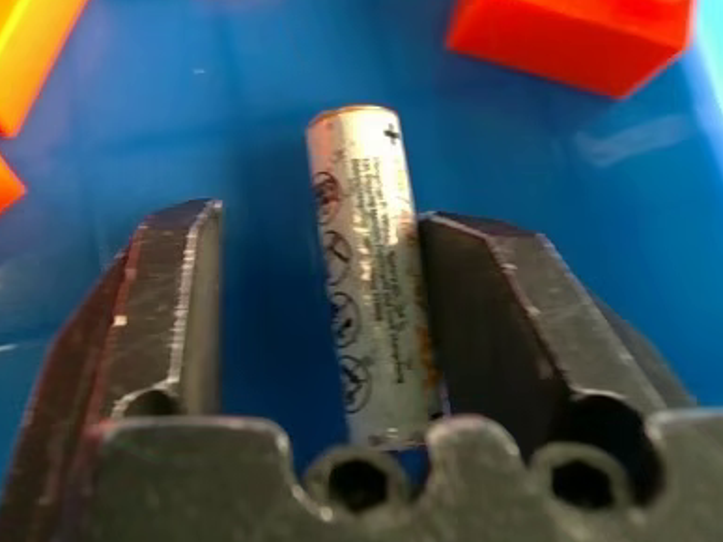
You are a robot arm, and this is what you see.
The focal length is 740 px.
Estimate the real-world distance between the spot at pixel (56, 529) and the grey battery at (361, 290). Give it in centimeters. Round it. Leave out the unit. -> 6
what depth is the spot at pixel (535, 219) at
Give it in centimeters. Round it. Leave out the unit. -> 11
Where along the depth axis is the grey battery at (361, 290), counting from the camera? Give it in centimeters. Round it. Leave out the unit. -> 11
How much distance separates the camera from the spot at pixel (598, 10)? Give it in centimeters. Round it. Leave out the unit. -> 10
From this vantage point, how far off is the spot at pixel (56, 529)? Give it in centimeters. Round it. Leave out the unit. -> 5
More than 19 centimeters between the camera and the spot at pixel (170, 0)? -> no
